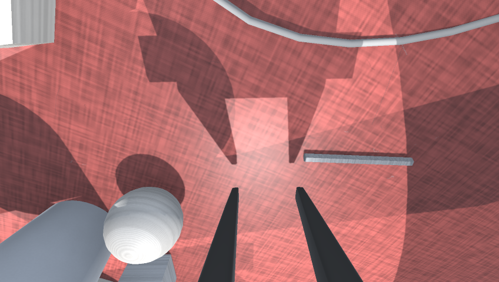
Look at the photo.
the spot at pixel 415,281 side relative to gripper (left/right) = right
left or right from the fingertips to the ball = left
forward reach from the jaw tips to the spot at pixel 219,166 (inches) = 0.8
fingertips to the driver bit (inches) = 2.3
